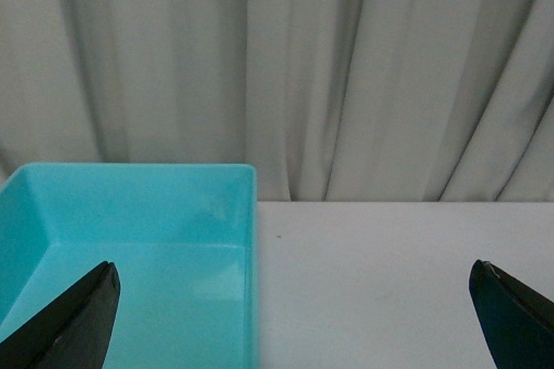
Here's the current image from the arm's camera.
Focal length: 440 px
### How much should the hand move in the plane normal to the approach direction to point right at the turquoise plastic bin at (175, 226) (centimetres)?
Left: 8.9 cm; down: 22.1 cm

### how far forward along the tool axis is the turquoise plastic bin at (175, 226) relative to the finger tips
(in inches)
12.2 in

